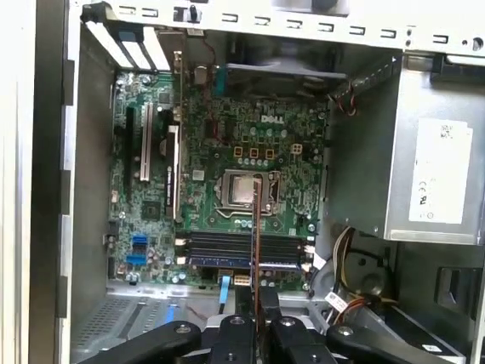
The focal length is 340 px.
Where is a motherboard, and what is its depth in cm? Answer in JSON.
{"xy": [236, 142], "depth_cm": 39.1}
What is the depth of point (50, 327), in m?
0.24
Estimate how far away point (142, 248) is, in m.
0.39
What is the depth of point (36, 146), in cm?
23.0
